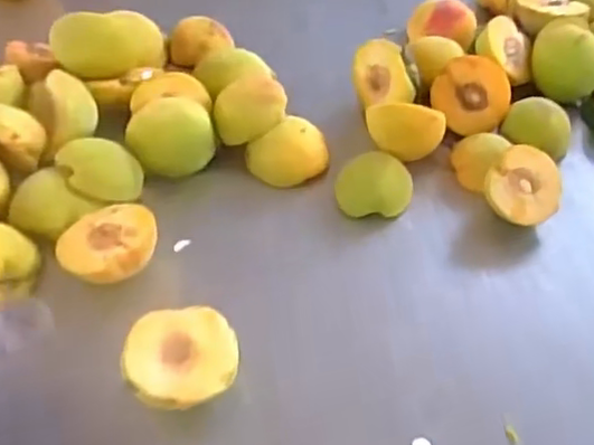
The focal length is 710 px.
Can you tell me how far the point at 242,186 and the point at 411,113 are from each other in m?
0.141

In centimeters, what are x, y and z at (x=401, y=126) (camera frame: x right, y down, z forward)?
(8.1, -7.3, 53.8)

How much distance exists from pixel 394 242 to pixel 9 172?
0.280 m

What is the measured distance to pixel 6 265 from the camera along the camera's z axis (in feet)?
1.648

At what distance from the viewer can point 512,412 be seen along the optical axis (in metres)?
0.424

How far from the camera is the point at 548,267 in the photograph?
0.491 m

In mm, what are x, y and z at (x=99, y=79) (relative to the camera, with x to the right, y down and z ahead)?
(-147, -111, 597)

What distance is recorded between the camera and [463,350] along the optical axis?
1.490 feet

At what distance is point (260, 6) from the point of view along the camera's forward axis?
733 mm

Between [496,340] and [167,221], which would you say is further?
[167,221]

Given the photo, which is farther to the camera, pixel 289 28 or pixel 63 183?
pixel 289 28

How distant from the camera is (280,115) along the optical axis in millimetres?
564

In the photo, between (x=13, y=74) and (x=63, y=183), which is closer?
(x=63, y=183)

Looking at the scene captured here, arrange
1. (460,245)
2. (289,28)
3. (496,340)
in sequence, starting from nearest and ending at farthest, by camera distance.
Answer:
(496,340) → (460,245) → (289,28)

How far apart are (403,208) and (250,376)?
0.166m

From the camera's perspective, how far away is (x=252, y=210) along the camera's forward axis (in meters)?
0.548

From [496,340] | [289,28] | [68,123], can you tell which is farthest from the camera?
[289,28]

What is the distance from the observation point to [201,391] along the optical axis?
427 mm

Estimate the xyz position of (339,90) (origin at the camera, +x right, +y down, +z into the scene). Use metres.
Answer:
(0.040, -0.118, 0.638)

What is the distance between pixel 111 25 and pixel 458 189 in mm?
293

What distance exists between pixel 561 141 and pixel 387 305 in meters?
0.195

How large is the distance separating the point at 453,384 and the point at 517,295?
85mm

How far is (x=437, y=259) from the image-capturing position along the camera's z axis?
0.504 meters
